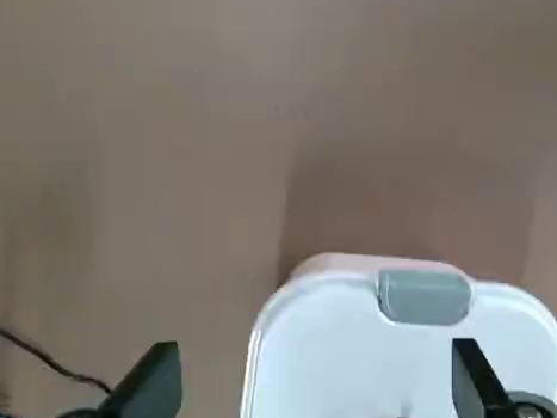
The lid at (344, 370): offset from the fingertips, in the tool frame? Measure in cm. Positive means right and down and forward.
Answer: +0.7, +9.7, +15.6
